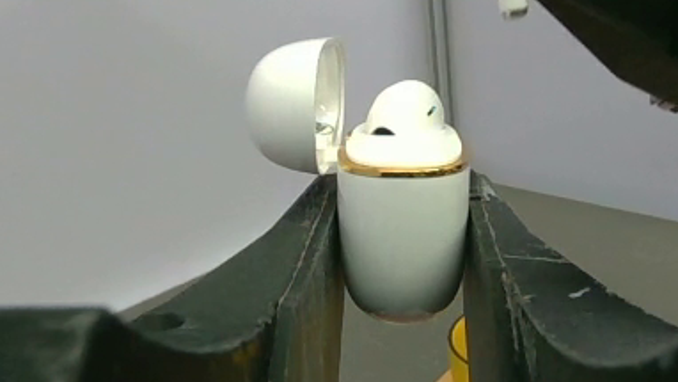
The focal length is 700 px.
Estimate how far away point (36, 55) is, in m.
0.686
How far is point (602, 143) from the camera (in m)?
0.952
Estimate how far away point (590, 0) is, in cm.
16.2
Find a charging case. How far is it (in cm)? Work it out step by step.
Position in the image: (403, 182)
Edges: (297, 44), (454, 295)
Apparent size = sqrt((454 - 297)^2 + (295 - 44)^2) = 296 px
True size: about 5.1 cm
Distance from the camera = focal length * true size / apparent size = 700 * 5.1 / 296 = 12.1 cm
